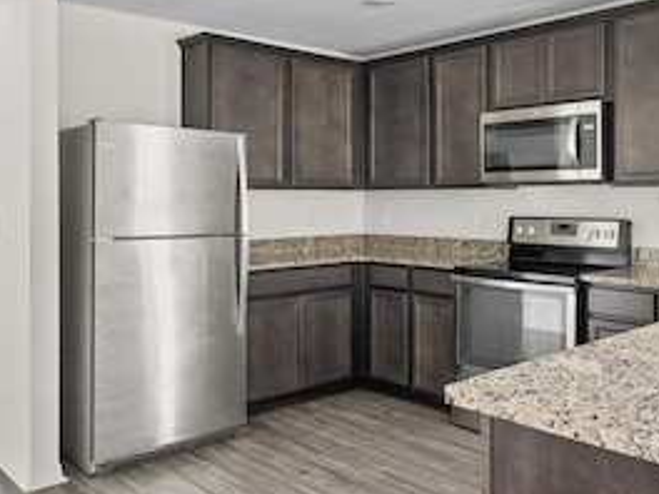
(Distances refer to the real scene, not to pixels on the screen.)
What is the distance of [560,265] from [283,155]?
6.05 ft

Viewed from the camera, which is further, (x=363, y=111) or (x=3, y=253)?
(x=363, y=111)

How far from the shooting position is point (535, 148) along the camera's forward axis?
3.96m

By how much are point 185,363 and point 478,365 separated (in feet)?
5.25

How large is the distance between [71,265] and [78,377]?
537mm

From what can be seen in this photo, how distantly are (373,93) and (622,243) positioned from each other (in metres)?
2.02

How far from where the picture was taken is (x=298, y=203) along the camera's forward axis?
5.05 meters

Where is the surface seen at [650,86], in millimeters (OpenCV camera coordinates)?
(1614, -815, 3465)

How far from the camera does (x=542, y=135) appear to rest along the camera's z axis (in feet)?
12.8

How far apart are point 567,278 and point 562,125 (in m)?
0.84

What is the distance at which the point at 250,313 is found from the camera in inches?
169

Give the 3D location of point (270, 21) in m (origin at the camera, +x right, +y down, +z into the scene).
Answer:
(-0.36, -1.40, 4.28)

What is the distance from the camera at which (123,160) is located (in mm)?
3440

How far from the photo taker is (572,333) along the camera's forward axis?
11.8ft

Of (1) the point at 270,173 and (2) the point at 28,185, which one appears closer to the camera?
(2) the point at 28,185

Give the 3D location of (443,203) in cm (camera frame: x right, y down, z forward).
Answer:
(80, -32, 493)

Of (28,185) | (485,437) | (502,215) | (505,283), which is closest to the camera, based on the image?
(485,437)

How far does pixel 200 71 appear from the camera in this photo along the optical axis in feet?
13.7

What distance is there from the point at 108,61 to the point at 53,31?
83 centimetres

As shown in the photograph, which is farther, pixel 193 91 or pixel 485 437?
pixel 193 91

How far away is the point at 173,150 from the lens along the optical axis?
3.62 meters

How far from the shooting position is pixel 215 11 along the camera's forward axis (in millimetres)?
4041

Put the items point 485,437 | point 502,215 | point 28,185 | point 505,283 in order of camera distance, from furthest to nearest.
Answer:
point 502,215 → point 505,283 → point 28,185 → point 485,437
